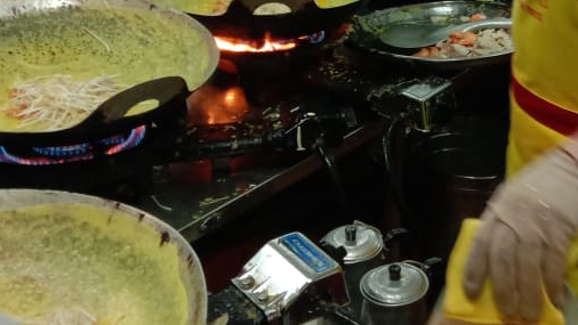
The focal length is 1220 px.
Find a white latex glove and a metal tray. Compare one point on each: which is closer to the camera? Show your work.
White latex glove: at (530, 235), depth ≈ 119.2 cm
Metal tray: at (420, 17), depth ≈ 239.7 cm
Compare the depths: 119.2 < 239.7
Closer to the camera: white latex glove
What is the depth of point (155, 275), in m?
1.418
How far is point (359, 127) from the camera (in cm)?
196.9
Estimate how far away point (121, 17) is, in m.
1.987
